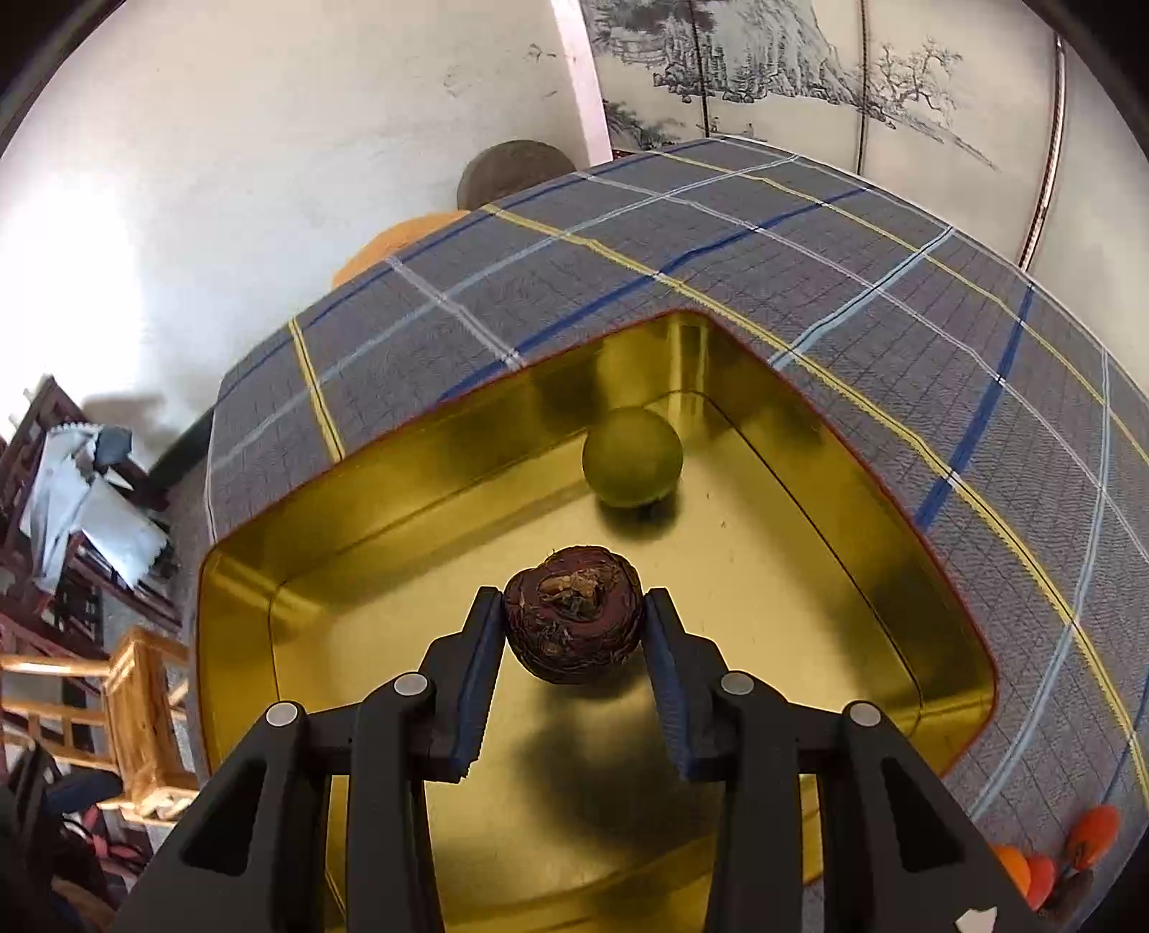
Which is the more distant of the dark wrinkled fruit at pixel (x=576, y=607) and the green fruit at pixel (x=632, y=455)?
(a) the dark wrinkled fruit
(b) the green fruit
(b) the green fruit
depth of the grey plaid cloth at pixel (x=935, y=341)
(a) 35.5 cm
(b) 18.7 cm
(b) 18.7 cm
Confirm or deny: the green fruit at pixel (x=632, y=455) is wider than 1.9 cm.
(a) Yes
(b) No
(a) Yes
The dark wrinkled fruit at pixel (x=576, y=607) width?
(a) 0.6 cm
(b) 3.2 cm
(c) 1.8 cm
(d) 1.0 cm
(b) 3.2 cm
